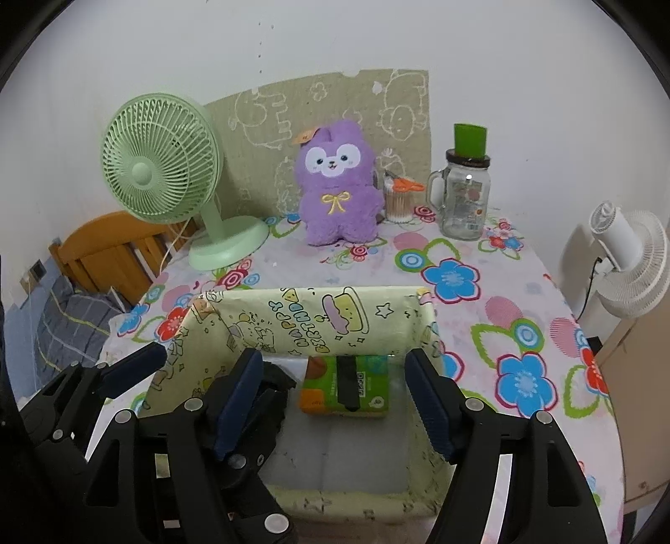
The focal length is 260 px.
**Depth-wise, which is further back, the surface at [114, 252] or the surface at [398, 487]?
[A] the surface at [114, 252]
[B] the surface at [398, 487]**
A

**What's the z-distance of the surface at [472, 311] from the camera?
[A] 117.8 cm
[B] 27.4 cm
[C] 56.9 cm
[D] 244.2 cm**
B

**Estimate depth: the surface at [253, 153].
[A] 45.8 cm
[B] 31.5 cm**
A

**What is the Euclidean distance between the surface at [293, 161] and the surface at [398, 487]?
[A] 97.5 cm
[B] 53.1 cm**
B

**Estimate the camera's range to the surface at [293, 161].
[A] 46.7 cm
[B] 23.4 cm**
A

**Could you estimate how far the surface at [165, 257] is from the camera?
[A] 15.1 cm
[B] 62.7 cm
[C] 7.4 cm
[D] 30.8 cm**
B

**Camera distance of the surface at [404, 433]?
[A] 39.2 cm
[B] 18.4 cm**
B

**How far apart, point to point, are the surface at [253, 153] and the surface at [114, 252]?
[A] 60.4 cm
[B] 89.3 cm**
A

